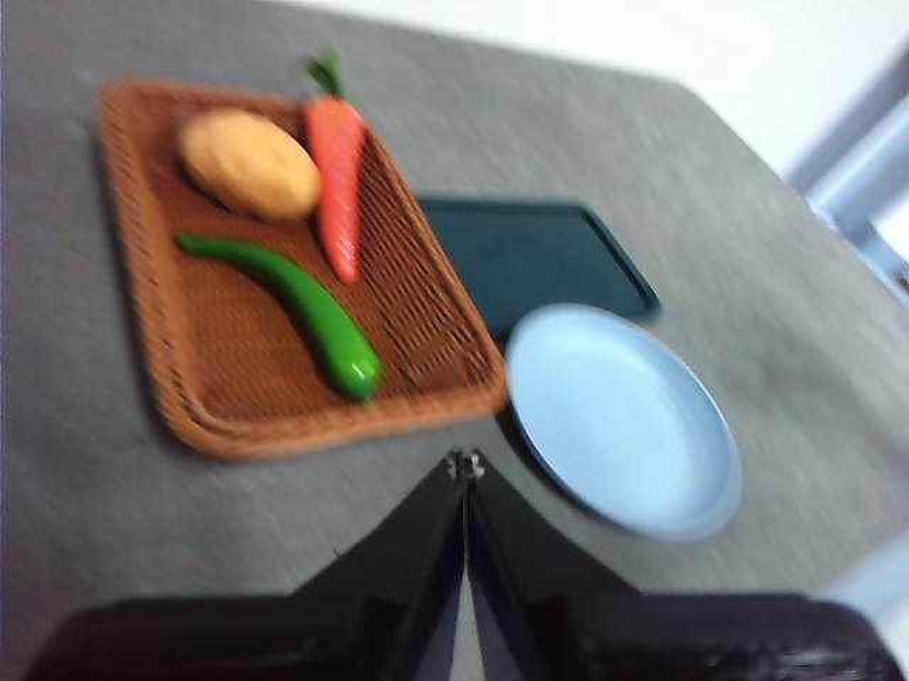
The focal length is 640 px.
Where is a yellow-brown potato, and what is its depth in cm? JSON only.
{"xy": [249, 161], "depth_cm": 42.3}
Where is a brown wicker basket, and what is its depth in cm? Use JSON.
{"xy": [156, 369], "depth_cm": 30.2}
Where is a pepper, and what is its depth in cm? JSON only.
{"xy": [291, 302], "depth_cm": 40.3}
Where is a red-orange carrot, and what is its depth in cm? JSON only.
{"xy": [337, 158], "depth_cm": 46.1}
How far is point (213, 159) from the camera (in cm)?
42.3
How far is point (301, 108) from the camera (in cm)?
47.8
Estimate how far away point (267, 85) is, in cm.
59.1
